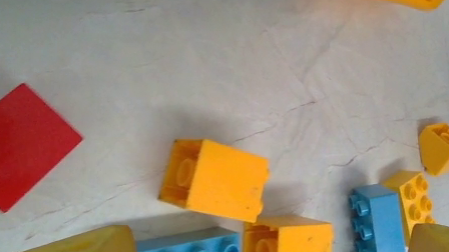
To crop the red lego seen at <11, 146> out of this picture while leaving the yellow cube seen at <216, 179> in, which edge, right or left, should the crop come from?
left
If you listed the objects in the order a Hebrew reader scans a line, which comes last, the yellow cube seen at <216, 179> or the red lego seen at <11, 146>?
the red lego
